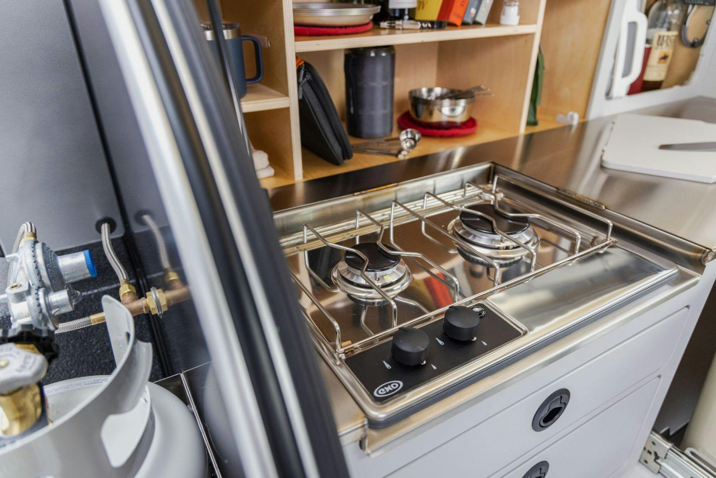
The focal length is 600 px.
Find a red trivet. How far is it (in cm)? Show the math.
Pixel: (437, 131)
Edge pixels: (398, 123), (476, 130)
Apparent size = √((476 − 398)² + (130 − 123)²) = 78 px
True size ≈ 15.6 cm
Depth = focal length × true size ÷ apparent size = 600 × 15.6 ÷ 78 = 120.0 cm
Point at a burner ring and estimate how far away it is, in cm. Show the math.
Pixel: (493, 245)
Edge pixels: (447, 230), (535, 248)
Apparent size = √((535 − 447)² + (248 − 230)²) = 90 px
True size ≈ 12.8 cm
Depth = focal length × true size ÷ apparent size = 600 × 12.8 ÷ 90 = 85.3 cm
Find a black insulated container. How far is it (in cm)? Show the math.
Pixel: (369, 91)
Edge pixels: (369, 137), (370, 47)
Apparent size = √((370 − 369)² + (137 − 47)²) = 90 px
True size ≈ 16.3 cm
Depth = focal length × true size ÷ apparent size = 600 × 16.3 ÷ 90 = 108.7 cm
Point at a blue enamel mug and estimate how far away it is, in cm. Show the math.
Pixel: (238, 53)
Edge pixels: (222, 24), (255, 82)
Apparent size = √((255 − 222)² + (82 − 24)²) = 67 px
True size ≈ 9.7 cm
Depth = focal length × true size ÷ apparent size = 600 × 9.7 ÷ 67 = 86.9 cm
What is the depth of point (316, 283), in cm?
79.6
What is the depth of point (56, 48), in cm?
79.8
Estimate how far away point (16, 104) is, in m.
0.79
